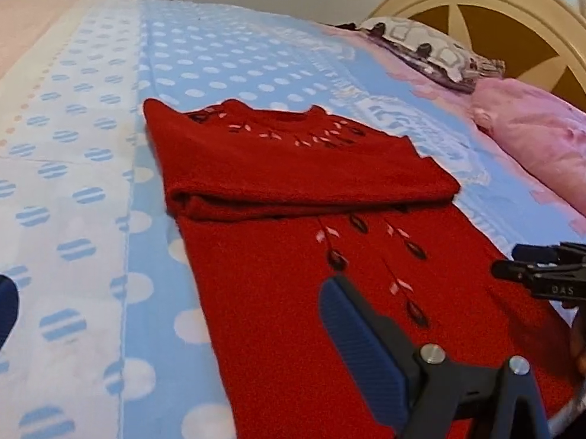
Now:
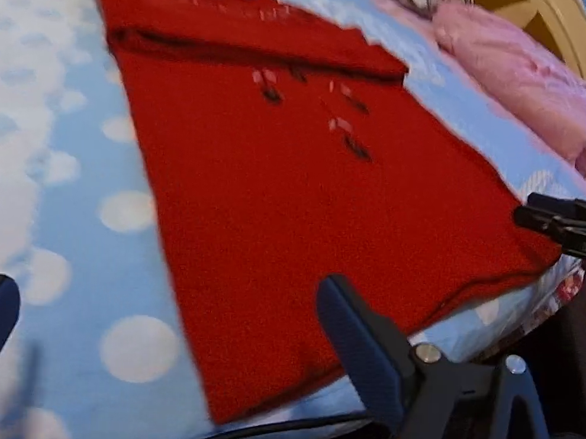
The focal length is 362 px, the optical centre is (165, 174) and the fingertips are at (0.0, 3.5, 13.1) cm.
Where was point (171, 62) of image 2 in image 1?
[233, 224]
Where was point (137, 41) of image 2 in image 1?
[198, 205]
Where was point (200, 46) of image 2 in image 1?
[261, 204]
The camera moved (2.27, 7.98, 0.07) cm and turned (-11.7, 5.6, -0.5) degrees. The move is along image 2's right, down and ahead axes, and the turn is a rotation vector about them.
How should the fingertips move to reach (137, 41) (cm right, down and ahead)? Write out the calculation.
Match in image 1: (198, 205)
Lens distortion: too large to triangulate
Estimated depth ≈ 29.5 cm
Right of the camera ≈ -2.4 cm
Down from the camera ≈ -11.5 cm
From the fingertips = (right, down, depth) - fingertips = (-2.4, -11.5, 29.5) - (0.0, 3.5, 13.1) = (-2.4, -15.0, 16.4) cm
Would the fingertips close on that exact spot? no
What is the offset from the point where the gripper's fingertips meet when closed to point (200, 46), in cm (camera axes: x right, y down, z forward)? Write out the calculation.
Match in image 1: (261, 204)
Lens distortion: too large to triangulate
Estimated depth ≈ 30.9 cm
Right of the camera ≈ 3.2 cm
Down from the camera ≈ -11.5 cm
From the fingertips = (right, down, depth) - fingertips = (3.2, -11.5, 30.9) - (0.0, 3.5, 13.1) = (3.2, -15.0, 17.8) cm
Would the fingertips close on that exact spot? no
